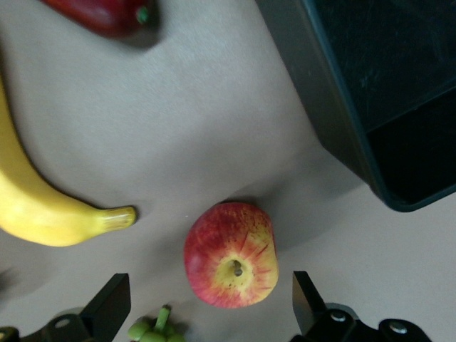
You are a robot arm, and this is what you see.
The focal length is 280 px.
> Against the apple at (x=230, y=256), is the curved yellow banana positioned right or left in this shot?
Left.
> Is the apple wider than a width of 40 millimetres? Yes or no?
Yes.
